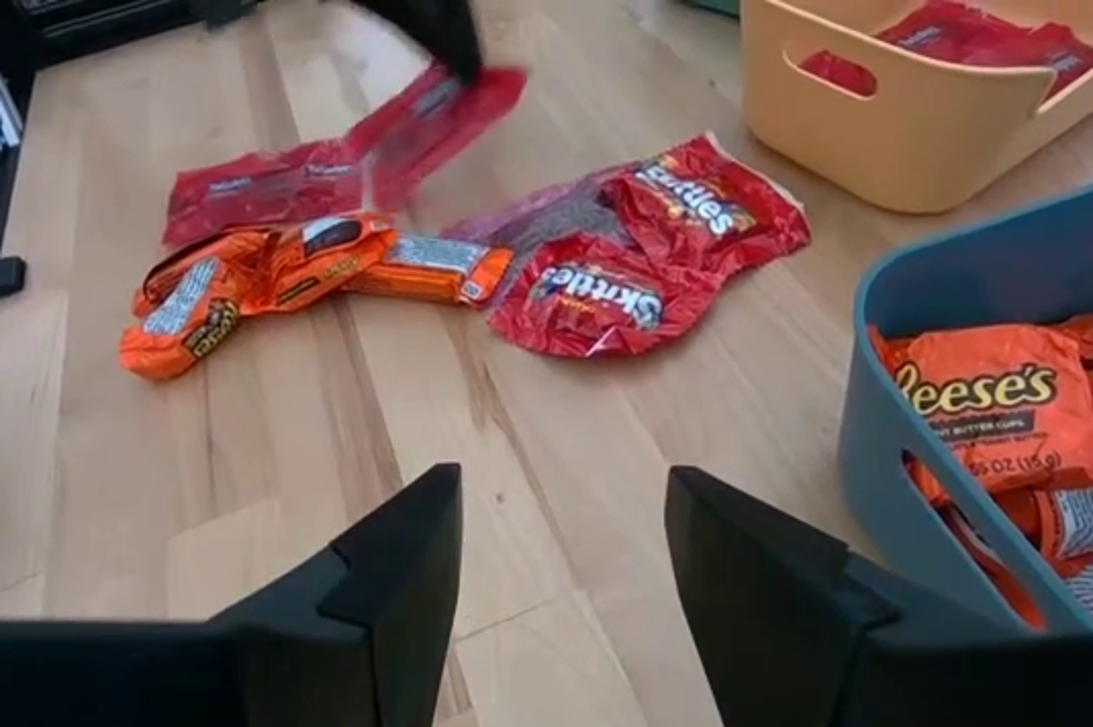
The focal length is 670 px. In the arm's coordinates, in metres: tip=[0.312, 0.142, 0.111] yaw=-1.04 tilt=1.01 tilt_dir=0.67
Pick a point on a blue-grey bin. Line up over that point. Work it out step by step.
Blue-grey bin: at (1049, 264)
Spot straight below the gripper: (620, 662)
Offset right in the picture: about 0.148 m
Offset up in the picture: about 0.103 m
Picture right, in the arm's axes = (cos(yaw), sin(yaw)) = (cos(-1.04), sin(-1.04)) = (0.506, -0.862)
Picture up, in the arm's axes = (-sin(yaw), cos(yaw)) = (0.862, 0.506)
Move = offset right * picture right + offset up * picture up = 0.148 * (0.506, -0.862) + 0.103 * (0.862, 0.506) = (0.164, -0.075) m
New position = tip + move = (0.312, 0.142) + (0.164, -0.075) = (0.476, 0.067) m
Distance to move = sqrt(0.164^2 + (-0.075)^2) = 0.180 m
Lined up to begin with (within 0.02 m)? 0.180 >= 0.02, so no
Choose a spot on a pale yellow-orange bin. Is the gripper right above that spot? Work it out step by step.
Pale yellow-orange bin: at (914, 143)
Spot straight below the gripper: (620, 662)
Offset right in the picture: about 0.138 m
Offset up in the picture: about 0.184 m
Picture right, in the arm's axes = (cos(yaw), sin(yaw)) = (cos(-1.04), sin(-1.04)) = (0.506, -0.862)
Picture up, in the arm's axes = (-sin(yaw), cos(yaw)) = (0.862, 0.506)
Move = offset right * picture right + offset up * picture up = 0.138 * (0.506, -0.862) + 0.184 * (0.862, 0.506) = (0.228, -0.026) m
New position = tip + move = (0.312, 0.142) + (0.228, -0.026) = (0.540, 0.116) m
Distance to move = sqrt(0.228^2 + (-0.026)^2) = 0.229 m
Lined up (within 0.02 m)? 0.229 >= 0.02, so no
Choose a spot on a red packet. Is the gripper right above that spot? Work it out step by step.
Red packet: at (428, 123)
Spot straight below the gripper: (620, 662)
Offset right in the picture: about -0.070 m
Offset up in the picture: about 0.251 m
Picture right, in the arm's axes = (cos(yaw), sin(yaw)) = (cos(-1.04), sin(-1.04)) = (0.506, -0.862)
Picture up, in the arm's axes = (-sin(yaw), cos(yaw)) = (0.862, 0.506)
Move = offset right * picture right + offset up * picture up = -0.070 * (0.506, -0.862) + 0.251 * (0.862, 0.506) = (0.181, 0.187) m
New position = tip + move = (0.312, 0.142) + (0.181, 0.187) = (0.493, 0.329) m
Distance to move = sqrt(0.181^2 + 0.187^2) = 0.260 m
Lined up (within 0.02 m)? 0.260 >= 0.02, so no
